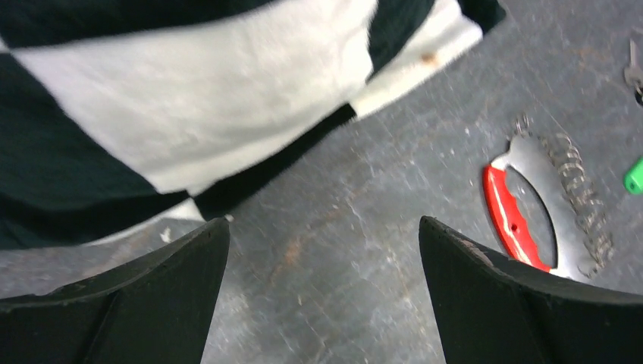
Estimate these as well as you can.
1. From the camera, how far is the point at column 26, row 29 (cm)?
about 10.9 cm
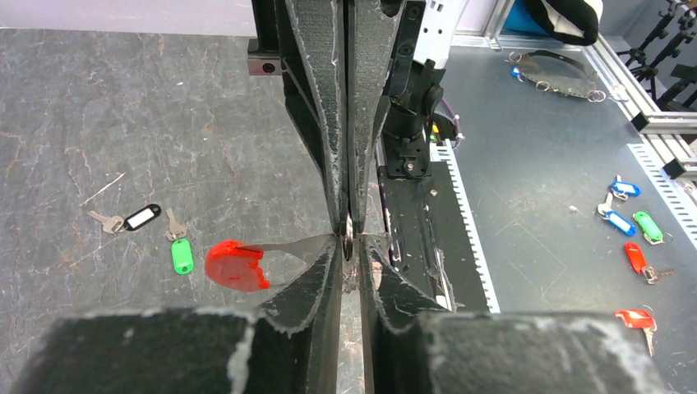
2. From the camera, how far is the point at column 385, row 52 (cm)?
about 12.0 cm
